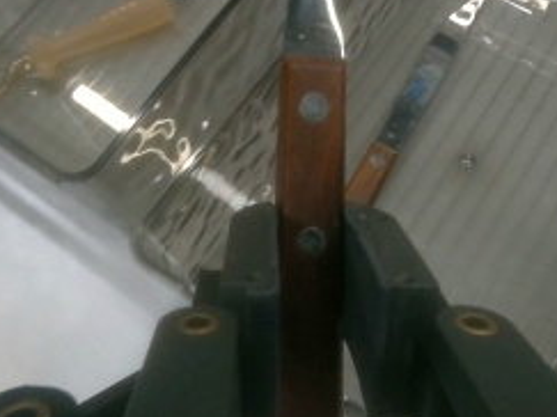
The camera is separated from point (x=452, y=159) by 24.4 cm.
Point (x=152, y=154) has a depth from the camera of 17.8 cm.
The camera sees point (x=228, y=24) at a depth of 18.8 cm.
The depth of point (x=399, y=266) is 7.4 cm.
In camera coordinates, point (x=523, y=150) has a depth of 24.5 cm.
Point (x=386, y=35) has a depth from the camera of 26.8 cm.
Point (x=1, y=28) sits 27.9 cm from the camera.
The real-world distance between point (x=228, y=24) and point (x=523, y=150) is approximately 15.5 cm.
